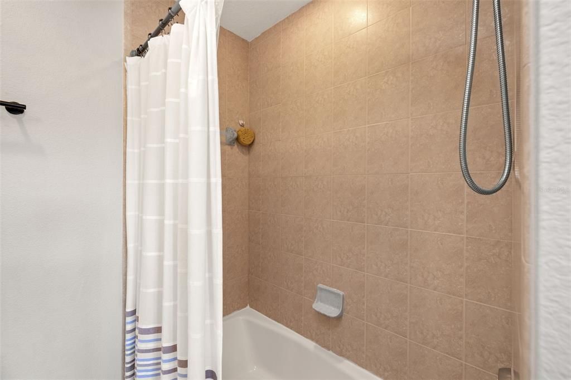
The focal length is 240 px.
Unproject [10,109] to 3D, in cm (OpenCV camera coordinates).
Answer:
(-99, -29, 88)

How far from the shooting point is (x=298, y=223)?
1538 mm

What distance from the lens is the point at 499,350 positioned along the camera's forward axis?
0.88m

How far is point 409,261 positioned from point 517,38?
106 centimetres

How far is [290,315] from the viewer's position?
1.58m

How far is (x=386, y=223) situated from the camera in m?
1.16

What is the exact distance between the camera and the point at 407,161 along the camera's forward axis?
110 cm

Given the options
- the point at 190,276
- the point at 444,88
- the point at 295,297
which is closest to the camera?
the point at 190,276

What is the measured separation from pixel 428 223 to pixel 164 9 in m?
1.72

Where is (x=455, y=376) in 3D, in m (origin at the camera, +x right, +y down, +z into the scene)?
(0.68, 0.75, 0.98)

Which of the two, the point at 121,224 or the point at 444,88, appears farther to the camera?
the point at 121,224

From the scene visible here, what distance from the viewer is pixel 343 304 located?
131 centimetres

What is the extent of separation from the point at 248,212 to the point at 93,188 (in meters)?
0.99

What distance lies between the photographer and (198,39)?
2.50 feet

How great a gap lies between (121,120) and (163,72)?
0.42 m

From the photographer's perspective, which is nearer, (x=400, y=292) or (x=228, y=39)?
(x=400, y=292)

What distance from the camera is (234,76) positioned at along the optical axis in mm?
1767

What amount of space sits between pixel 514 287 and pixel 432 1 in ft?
3.97

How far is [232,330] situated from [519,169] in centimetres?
189

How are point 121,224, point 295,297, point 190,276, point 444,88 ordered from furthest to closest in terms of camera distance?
point 295,297 > point 121,224 > point 444,88 > point 190,276

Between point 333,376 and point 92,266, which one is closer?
point 92,266

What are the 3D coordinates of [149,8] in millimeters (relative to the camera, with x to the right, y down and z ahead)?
(-706, -940, 1255)

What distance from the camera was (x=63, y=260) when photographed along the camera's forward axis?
101cm
